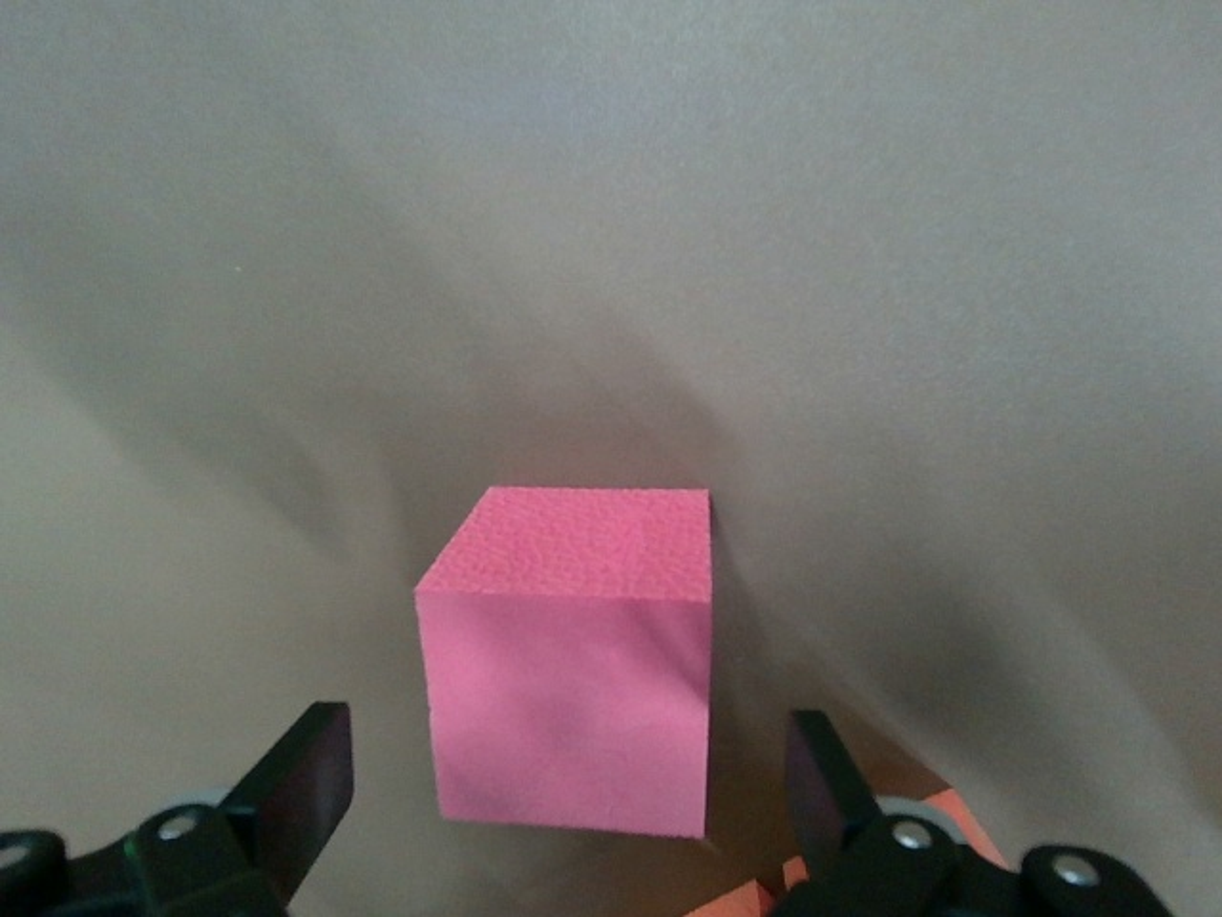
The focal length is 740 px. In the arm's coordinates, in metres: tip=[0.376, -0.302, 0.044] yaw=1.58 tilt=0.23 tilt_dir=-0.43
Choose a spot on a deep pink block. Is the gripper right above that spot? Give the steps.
Deep pink block: pixel (566, 602)
Where the gripper would land: (570, 746)
Gap right in the picture ≈ 0.001 m
Gap up in the picture ≈ 0.039 m
Picture right, in the arm's axes = (cos(yaw), sin(yaw)) = (cos(1.58), sin(1.58)) = (-0.009, 1.000)
Picture up, in the arm's axes = (-sin(yaw), cos(yaw)) = (-1.000, -0.009)
Move = gap right * picture right + gap up * picture up = 0.001 * (-0.009, 1.000) + 0.039 * (-1.000, -0.009) = (-0.039, 0.001) m
Goal = tip + move = (0.376, -0.302) + (-0.039, 0.001) = (0.337, -0.301) m
Length of the move = sqrt((-0.039)^2 + 0.001^2) = 0.039 m
Lined up (within 0.02 m)? 0.039 >= 0.02, so no
